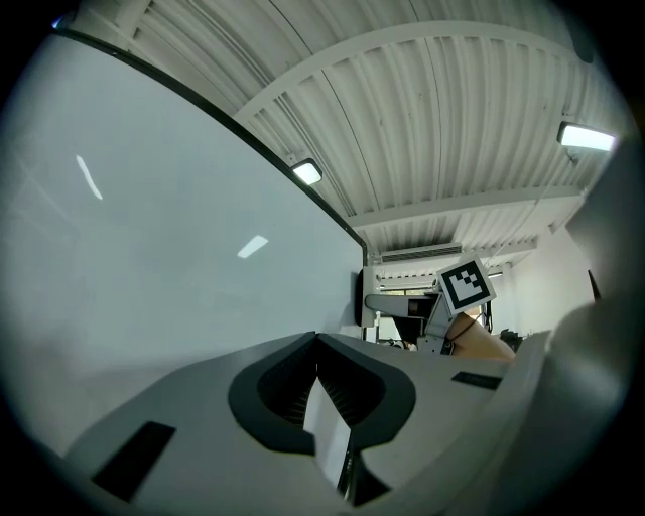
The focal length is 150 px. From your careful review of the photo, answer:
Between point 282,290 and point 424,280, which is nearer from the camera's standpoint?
point 282,290

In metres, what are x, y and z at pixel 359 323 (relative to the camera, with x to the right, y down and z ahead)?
(0.083, 0.146, 0.296)

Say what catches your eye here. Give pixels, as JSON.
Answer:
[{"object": "whiteboard", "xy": [151, 232]}]

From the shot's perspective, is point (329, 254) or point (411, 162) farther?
point (411, 162)

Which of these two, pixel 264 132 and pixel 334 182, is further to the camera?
pixel 334 182

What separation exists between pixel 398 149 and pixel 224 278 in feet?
5.515

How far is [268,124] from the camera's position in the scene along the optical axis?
1083 mm

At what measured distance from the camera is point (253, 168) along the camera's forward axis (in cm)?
18.8

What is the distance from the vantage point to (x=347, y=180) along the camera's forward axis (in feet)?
5.307

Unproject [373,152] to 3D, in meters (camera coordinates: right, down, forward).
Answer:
(0.518, -0.965, 1.261)

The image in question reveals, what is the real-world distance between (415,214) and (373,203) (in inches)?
22.20

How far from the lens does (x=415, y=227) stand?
2.216 meters

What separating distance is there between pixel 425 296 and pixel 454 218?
2565mm

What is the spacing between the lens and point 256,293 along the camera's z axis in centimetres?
16.1

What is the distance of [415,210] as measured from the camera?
5.679 feet

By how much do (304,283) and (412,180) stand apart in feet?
6.138

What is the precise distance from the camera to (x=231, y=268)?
5.75 inches

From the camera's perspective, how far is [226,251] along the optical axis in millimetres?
145
